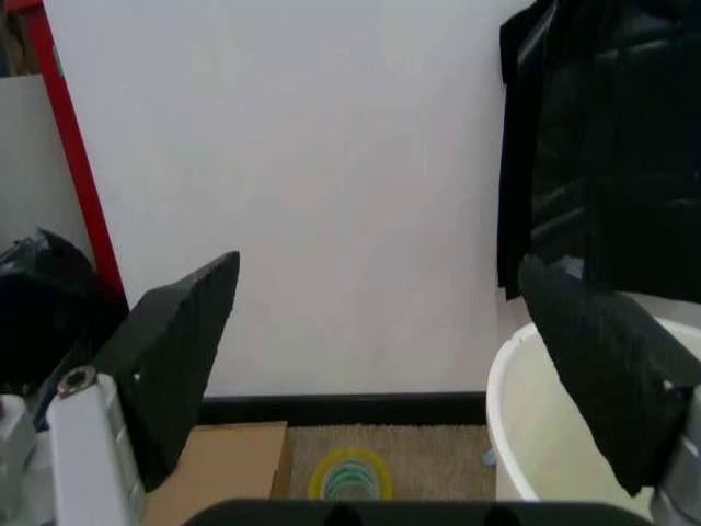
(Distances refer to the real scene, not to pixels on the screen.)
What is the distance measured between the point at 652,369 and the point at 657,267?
55.6 cm

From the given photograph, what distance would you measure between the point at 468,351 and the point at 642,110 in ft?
1.114

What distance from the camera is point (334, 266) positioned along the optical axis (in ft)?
1.855

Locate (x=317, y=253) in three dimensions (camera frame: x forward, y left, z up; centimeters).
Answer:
(56.1, 5.0, 1.4)

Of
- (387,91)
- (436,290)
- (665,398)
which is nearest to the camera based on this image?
(665,398)

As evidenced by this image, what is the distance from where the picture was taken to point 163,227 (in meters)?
0.566

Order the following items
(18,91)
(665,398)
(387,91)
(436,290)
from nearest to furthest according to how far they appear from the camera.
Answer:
(665,398) → (387,91) → (436,290) → (18,91)

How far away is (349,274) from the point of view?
1.864ft

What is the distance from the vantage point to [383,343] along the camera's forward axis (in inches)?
23.77

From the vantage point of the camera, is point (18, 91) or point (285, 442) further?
point (18, 91)

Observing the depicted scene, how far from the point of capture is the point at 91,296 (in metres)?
0.661

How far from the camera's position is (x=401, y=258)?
0.553 metres

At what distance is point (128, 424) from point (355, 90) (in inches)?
18.08

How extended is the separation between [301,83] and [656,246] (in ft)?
1.680

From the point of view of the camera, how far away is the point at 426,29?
0.454 meters

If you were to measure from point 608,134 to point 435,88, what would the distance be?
0.220 meters

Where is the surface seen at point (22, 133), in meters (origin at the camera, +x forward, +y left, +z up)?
(0.710, 0.662, 0.201)

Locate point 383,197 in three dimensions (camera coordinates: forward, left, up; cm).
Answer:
(52.6, -5.2, 7.5)

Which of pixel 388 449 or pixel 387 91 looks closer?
pixel 387 91

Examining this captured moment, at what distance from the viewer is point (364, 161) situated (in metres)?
0.511

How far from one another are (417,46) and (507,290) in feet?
0.940

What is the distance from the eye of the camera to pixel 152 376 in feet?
0.257
